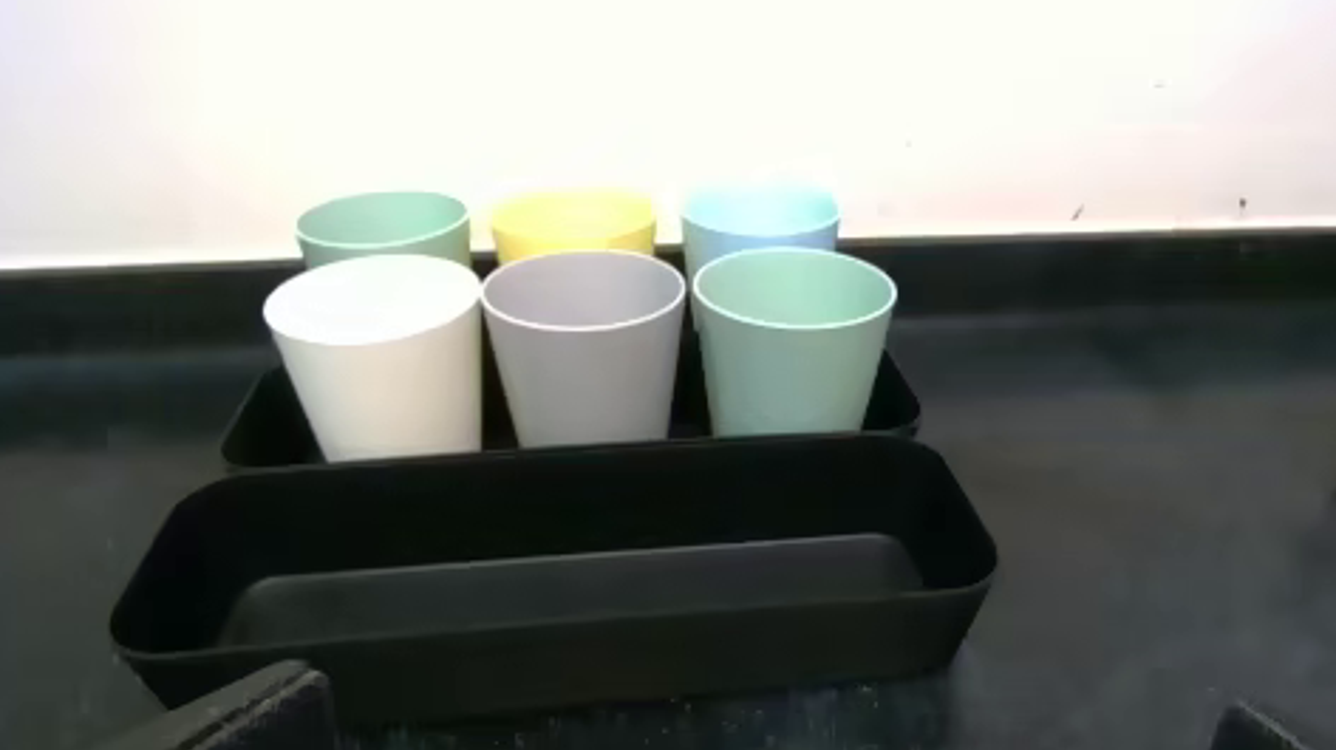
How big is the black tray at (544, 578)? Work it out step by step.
Actual size ~ 25.8 cm
Opposite edges: (113, 614), (990, 545)
Apparent size = sqrt((990 - 113)**2 + (614 - 545)**2) = 880 px
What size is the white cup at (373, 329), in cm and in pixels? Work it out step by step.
Actual size ~ 7.2 cm
Opposite edges: (369, 259), (383, 456)
Apparent size = sqrt((383 - 369)**2 + (456 - 259)**2) = 197 px
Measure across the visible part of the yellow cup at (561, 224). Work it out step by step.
Actual size ~ 7.1 cm
Opposite edges: (493, 228), (654, 219)
Apparent size = sqrt((654 - 493)**2 + (228 - 219)**2) = 161 px
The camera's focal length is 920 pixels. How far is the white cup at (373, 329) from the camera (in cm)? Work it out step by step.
Distance = focal length * actual size / apparent size = 920 * 7.2 / 197 = 33.6 cm
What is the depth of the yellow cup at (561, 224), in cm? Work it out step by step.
Distance = focal length * actual size / apparent size = 920 * 7.1 / 161 = 40.6 cm
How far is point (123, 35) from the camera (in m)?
0.39
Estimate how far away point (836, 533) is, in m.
0.34
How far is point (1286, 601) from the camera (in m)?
0.33
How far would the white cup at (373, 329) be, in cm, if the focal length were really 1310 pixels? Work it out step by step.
Distance = focal length * actual size / apparent size = 1310 * 7.2 / 197 = 47.9 cm
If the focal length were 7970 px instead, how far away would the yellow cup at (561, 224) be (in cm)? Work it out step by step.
Distance = focal length * actual size / apparent size = 7970 * 7.1 / 161 = 351.5 cm
